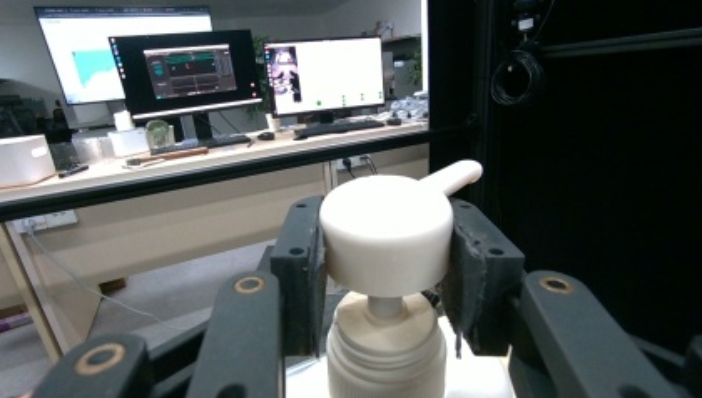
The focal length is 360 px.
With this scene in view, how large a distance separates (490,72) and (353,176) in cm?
74.1

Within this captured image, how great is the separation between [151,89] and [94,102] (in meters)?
2.878

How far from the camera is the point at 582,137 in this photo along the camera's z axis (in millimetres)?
1125

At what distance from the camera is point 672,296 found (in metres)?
1.014

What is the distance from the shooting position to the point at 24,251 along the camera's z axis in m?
1.254

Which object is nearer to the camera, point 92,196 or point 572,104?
point 92,196

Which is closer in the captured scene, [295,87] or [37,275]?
[37,275]

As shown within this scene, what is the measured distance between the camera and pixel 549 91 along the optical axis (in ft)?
3.867

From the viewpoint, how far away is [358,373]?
9.2cm

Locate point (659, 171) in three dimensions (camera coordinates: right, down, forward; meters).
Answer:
(0.835, -0.075, 0.974)

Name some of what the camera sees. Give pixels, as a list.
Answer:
- long desk (206, 166)

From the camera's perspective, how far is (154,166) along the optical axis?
134.3cm

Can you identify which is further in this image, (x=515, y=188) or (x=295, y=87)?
(x=295, y=87)

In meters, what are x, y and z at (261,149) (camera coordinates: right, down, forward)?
(-0.378, -0.209, 1.536)

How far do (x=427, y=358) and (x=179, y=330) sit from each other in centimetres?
179.8

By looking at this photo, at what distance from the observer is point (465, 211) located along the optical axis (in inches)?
4.11

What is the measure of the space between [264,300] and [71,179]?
1529 mm

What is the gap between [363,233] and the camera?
85 mm
